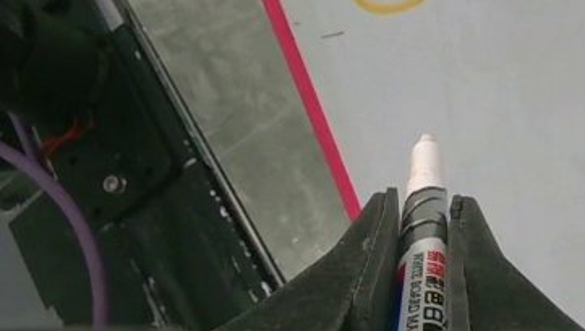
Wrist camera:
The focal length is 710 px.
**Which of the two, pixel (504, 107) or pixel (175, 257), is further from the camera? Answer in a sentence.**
The farther one is pixel (175, 257).

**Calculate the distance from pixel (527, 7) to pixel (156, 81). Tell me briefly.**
11.2 inches

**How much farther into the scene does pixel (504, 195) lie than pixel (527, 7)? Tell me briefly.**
Looks like 1.5 inches.

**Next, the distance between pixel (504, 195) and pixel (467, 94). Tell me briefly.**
approx 1.8 inches

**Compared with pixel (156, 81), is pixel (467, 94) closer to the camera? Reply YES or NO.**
YES.

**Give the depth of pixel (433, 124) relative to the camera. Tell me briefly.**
Roughly 10.5 inches.

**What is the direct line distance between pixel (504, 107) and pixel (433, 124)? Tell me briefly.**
Somewhere around 1.1 inches.

